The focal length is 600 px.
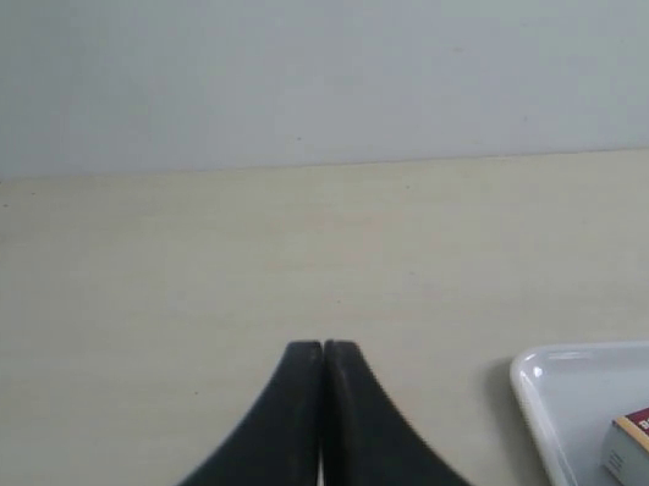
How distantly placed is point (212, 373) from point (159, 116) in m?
0.359

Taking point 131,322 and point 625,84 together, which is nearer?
point 131,322

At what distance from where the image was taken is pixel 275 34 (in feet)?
2.040

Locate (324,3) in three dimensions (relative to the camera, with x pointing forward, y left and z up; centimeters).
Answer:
(60.7, 0.0, 24.4)

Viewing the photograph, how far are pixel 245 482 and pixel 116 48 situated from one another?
0.630 m

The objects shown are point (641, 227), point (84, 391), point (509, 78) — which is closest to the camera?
point (84, 391)

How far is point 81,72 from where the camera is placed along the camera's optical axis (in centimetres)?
63.2

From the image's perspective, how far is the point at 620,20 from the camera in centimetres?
63.6

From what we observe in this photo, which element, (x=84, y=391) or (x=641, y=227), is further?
(x=641, y=227)

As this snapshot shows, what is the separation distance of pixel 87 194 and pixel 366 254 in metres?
0.332

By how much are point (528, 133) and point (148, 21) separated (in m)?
0.439

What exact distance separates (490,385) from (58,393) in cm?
28.0

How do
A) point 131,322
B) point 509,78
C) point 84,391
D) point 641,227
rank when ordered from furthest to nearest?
point 509,78
point 641,227
point 131,322
point 84,391

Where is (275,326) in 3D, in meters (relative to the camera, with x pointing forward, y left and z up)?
(0.448, 0.036, -0.062)

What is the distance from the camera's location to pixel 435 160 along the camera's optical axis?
2.319 feet

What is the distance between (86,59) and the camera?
62.5 cm

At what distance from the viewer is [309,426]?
8.6 cm

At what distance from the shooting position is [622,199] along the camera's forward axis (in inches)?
23.66

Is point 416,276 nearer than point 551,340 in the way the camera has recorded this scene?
No

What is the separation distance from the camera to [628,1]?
0.626 metres

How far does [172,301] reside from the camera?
0.481 m

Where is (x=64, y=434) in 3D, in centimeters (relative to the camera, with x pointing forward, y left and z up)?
(37.0, 15.7, -11.5)

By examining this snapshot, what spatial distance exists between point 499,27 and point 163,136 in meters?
0.384
